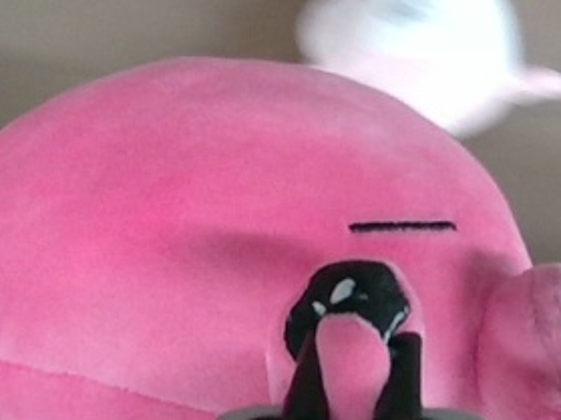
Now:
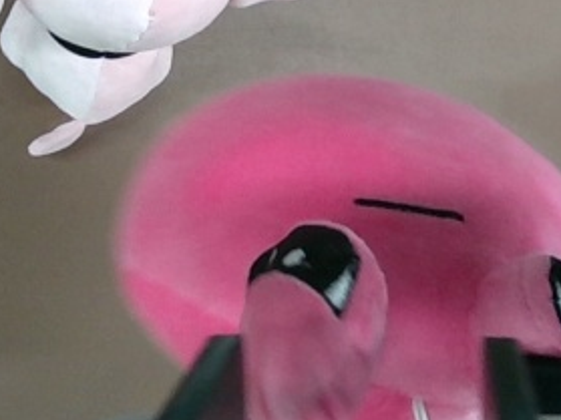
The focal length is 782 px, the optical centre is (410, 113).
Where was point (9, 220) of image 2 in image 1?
hidden
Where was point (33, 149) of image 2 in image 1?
hidden
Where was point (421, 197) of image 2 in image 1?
moved
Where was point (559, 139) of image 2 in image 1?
out of view
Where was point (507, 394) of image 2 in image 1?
on the gripper
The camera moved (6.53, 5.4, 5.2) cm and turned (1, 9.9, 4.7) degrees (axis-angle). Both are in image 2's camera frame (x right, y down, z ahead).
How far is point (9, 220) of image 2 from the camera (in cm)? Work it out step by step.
Match in image 1: hidden, so can't triangulate
Depth ≈ 46.1 cm
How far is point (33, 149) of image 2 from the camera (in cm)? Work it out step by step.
Match in image 1: hidden, so can't triangulate
Depth ≈ 46.4 cm
